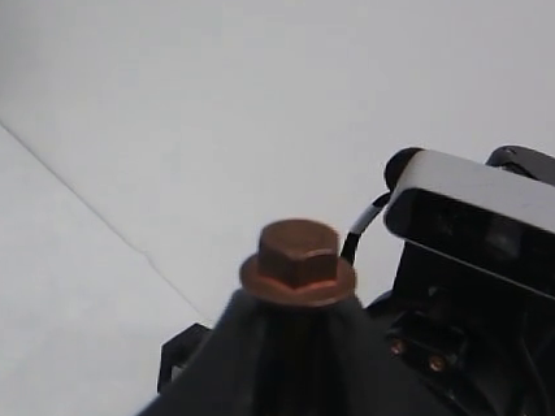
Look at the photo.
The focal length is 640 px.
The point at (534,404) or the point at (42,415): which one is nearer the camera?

The point at (534,404).

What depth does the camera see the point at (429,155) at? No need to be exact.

20 cm.

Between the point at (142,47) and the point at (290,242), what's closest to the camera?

The point at (290,242).

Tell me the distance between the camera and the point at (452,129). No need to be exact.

63 cm.

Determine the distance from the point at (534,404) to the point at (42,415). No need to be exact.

39 cm.

